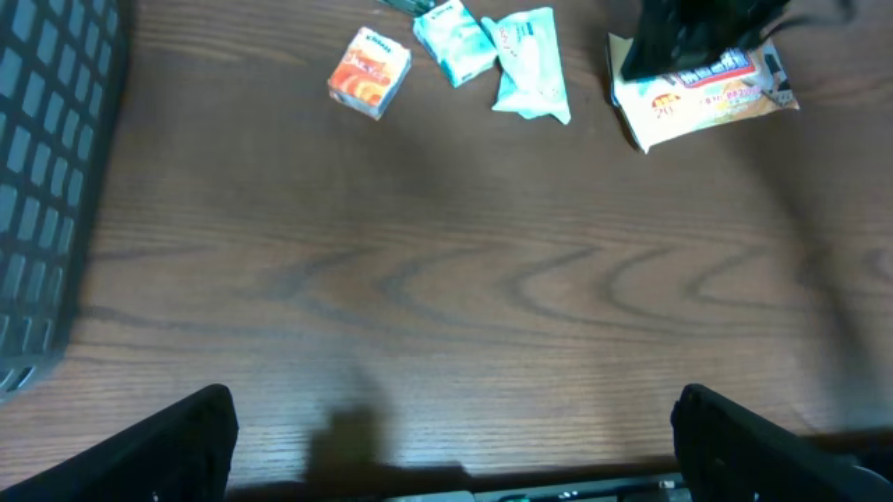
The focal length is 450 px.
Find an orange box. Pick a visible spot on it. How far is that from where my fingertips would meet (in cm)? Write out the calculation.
Where the fingertips would meet: at (444, 412), depth ≈ 9.5 cm
Orange box: at (377, 62), depth ≈ 42.1 cm
Forward = object depth − fingertip depth = 42.1 − 9.5 = 32.6 cm
Right of the fingertips ≈ -6.6 cm
Down from the fingertips ≈ -21.1 cm
Straight-line distance = √(forward² + right² + down²) = √(32.6² + (-6.6)² + (-21.1)²) = 39.4 cm
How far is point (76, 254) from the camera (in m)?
0.355
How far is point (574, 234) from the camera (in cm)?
45.1
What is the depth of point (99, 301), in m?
0.362
